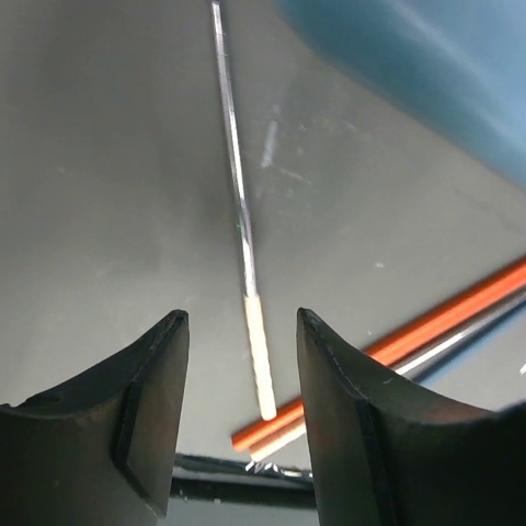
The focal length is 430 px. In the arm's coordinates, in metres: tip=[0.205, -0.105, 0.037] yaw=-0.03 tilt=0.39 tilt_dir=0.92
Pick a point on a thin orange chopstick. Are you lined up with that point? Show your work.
Thin orange chopstick: pixel (489, 290)
Going straight down, the gripper lands at: (225, 275)
Offset right in the image ≈ 0.127 m
Offset up in the image ≈ -0.025 m
Image right, in the arm's axes = (cos(yaw), sin(yaw)) = (cos(-0.03), sin(-0.03)) = (1.000, -0.030)
Image up, in the arm's axes = (-sin(yaw), cos(yaw)) = (0.030, 1.000)
Move = offset right × image right + offset up × image up = 0.127 × (1.000, -0.030) + (-0.025) × (0.030, 1.000) = (0.126, -0.029) m
Goal = tip + move = (0.205, -0.105) + (0.126, -0.029) = (0.331, -0.134) m
Distance to move = √(0.126² + (-0.029)²) = 0.129 m
Lined up (within 0.02 m)? 0.129 ≥ 0.02, so no
